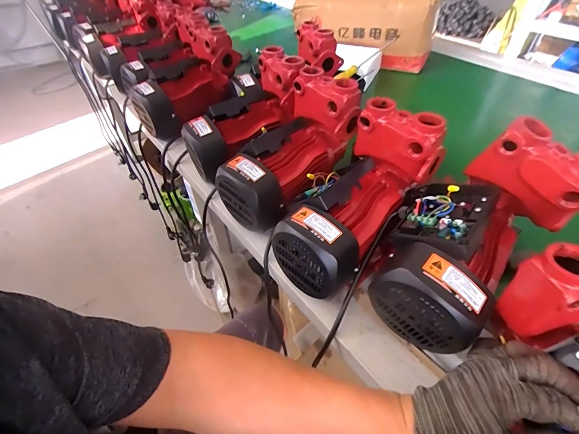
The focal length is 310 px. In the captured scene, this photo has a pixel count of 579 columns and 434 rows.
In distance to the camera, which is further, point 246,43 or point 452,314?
point 246,43

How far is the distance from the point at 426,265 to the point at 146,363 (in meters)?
0.291

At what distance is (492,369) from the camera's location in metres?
0.266

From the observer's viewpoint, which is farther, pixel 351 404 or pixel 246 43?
pixel 246 43

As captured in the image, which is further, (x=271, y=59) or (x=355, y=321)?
(x=271, y=59)

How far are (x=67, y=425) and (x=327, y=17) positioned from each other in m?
1.017

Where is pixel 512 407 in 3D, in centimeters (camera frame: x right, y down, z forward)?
(17.6, 15.0, 24.2)

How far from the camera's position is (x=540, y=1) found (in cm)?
194.2

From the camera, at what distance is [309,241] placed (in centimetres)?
38.0

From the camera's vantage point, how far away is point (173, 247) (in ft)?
4.418

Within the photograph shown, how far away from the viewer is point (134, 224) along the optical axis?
57.12 inches

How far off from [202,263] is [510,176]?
3.759ft

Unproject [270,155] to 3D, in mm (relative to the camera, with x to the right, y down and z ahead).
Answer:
(-31, -100, 495)

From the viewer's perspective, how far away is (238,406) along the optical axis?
0.984 ft

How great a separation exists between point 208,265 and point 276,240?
0.937 meters

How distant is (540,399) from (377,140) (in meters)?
0.339

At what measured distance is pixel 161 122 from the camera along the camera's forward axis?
749 millimetres

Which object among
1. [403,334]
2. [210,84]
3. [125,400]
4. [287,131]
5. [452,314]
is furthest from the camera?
[210,84]

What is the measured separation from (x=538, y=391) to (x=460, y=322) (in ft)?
0.257

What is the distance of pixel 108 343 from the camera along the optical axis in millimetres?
267

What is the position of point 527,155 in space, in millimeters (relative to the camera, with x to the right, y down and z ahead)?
(272, -71, 350)

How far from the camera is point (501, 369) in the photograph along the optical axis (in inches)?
10.41

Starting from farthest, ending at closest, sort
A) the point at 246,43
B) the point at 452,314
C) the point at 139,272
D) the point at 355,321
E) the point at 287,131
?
the point at 139,272, the point at 246,43, the point at 287,131, the point at 355,321, the point at 452,314
